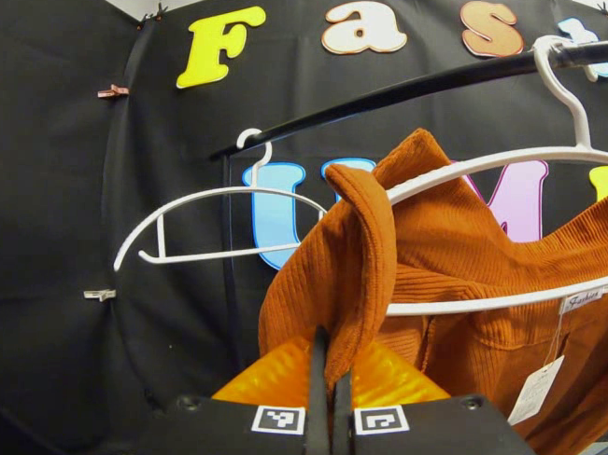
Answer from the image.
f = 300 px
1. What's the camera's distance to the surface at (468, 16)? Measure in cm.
55.9 centimeters
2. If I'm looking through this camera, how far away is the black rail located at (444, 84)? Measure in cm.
18.3 centimeters
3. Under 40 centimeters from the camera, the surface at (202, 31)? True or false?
False
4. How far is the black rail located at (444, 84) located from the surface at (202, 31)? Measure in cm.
99.4 centimeters
